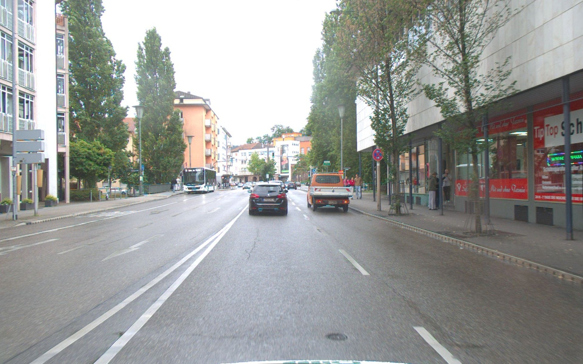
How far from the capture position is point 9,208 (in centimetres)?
2676

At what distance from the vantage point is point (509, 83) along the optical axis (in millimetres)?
14291

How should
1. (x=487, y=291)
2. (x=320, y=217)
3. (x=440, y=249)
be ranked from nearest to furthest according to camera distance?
(x=487, y=291), (x=440, y=249), (x=320, y=217)

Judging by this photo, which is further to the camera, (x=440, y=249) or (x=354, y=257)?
(x=440, y=249)

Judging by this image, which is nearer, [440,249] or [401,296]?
[401,296]

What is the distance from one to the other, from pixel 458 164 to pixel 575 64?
489 inches

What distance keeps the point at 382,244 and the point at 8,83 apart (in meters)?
24.0

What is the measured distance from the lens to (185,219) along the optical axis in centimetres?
2184

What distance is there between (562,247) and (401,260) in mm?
3694

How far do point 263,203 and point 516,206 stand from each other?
33.1 feet

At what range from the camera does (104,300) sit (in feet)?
21.5

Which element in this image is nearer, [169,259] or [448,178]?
[169,259]

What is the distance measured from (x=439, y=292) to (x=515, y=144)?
17851 millimetres

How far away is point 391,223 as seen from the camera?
1868 cm

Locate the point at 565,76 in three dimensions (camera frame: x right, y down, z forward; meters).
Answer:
(6.38, -2.31, 11.62)

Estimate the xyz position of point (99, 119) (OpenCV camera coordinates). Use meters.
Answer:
(-22.37, -6.42, 55.79)

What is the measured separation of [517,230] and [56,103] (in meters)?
32.7

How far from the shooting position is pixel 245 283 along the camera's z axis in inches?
299

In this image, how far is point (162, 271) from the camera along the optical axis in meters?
8.64

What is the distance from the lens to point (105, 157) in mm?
39867

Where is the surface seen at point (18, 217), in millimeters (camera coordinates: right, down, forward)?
(-12900, 1694, 22792)

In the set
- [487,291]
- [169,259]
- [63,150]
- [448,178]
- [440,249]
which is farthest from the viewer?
[63,150]

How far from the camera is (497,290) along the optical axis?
7174mm
